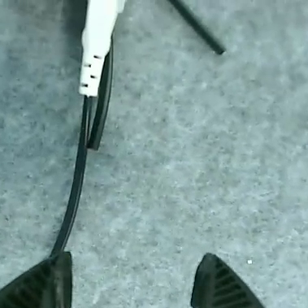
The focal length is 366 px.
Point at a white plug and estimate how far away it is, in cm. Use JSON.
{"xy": [100, 33], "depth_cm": 13.2}
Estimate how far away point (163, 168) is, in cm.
16.3
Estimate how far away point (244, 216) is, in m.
0.17
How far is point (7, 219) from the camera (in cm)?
16.5
